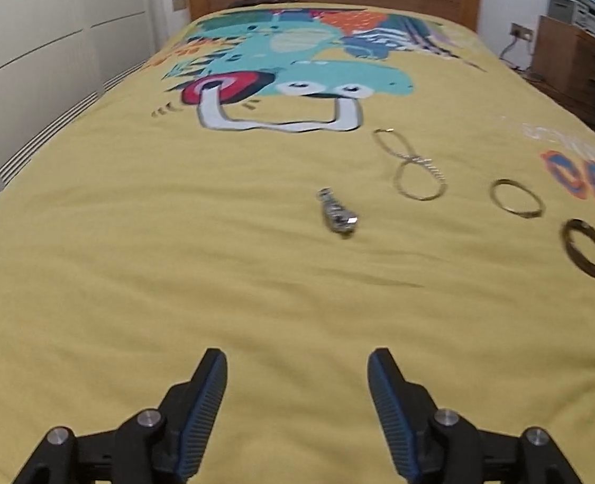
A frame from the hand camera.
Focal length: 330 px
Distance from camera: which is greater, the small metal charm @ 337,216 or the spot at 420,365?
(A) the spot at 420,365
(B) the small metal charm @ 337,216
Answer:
B
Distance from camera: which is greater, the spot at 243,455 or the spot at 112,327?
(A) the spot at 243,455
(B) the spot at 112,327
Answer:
B
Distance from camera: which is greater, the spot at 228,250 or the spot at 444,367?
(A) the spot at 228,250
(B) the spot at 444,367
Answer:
A
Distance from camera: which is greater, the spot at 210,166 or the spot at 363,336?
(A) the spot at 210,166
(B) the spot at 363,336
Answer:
A
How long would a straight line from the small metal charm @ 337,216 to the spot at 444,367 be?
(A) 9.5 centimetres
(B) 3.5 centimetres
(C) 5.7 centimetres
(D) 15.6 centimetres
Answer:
D
